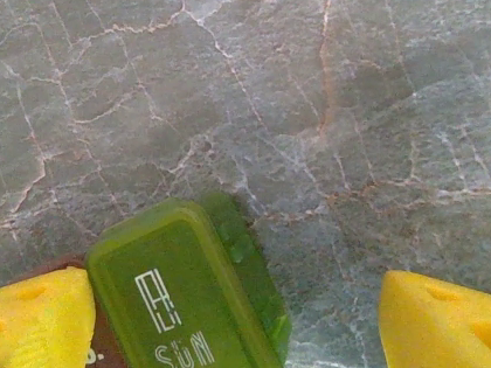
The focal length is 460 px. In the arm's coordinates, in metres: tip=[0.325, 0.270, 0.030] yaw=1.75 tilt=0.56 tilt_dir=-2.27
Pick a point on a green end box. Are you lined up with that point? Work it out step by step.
Green end box: pixel (191, 300)
Spot straight below the gripper: (238, 292)
Error right in the picture ≈ -0.006 m
Error up in the picture ≈ 0.002 m
Picture right, in the arm's axes = (cos(yaw), sin(yaw)) = (cos(1.75), sin(1.75)) = (-0.178, 0.984)
Picture up, in the arm's axes = (-sin(yaw), cos(yaw)) = (-0.984, -0.178)
Move = error right * picture right + error up * picture up = -0.006 * (-0.178, 0.984) + 0.002 * (-0.984, -0.178) = (-0.001, -0.006) m
Target = tip + move = (0.325, 0.270) + (-0.001, -0.006) = (0.324, 0.264) m
Length of the move = sqrt((-0.001)^2 + (-0.006)^2) = 0.006 m
Lined up (within 0.02 m)? 0.006 < 0.02, so yes
